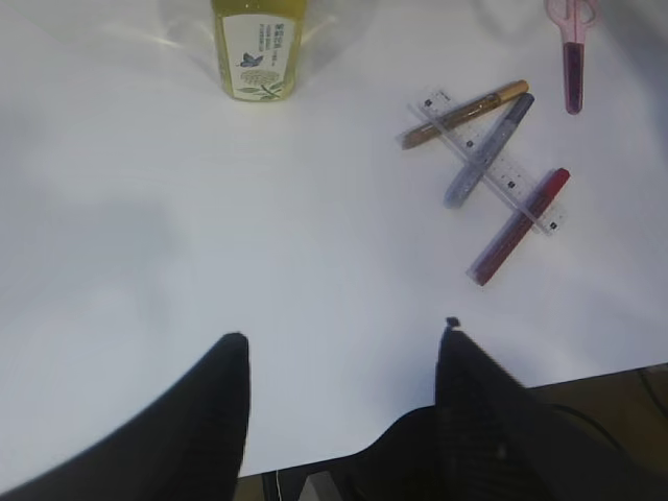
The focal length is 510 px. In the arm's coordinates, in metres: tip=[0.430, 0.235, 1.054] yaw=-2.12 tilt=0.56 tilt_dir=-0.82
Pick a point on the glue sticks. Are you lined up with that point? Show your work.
Glue sticks: pixel (490, 157)
Spot straight below the gripper: (275, 334)
Error right in the picture ~ 0.181 m
Error up in the picture ~ 0.156 m
Picture right, in the arm's axes = (cos(yaw), sin(yaw)) = (cos(-2.12), sin(-2.12)) = (-0.522, -0.853)
Picture up, in the arm's axes = (-sin(yaw), cos(yaw)) = (0.853, -0.522)
Move = error right * picture right + error up * picture up = 0.181 * (-0.522, -0.853) + 0.156 * (0.853, -0.522) = (0.039, -0.236) m
Goal = tip + move = (0.430, 0.235) + (0.039, -0.236) = (0.469, -0.001) m
Distance to move = sqrt(0.039**2 + (-0.236)**2) = 0.239 m
Lined up (within 0.02 m)? 0.239 >= 0.02, so no
